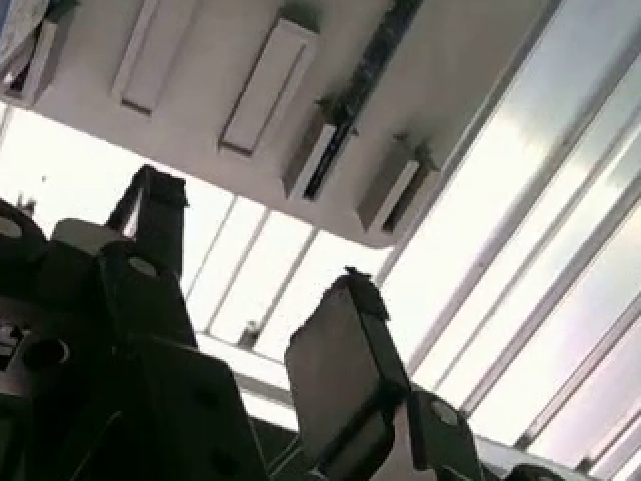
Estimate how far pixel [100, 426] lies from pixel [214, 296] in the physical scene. 28.1cm
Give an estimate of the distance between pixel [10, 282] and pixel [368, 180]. 25.3cm
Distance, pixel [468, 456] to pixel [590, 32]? 25.9cm
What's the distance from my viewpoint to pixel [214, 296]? 37.0cm
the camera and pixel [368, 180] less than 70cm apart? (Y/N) Y
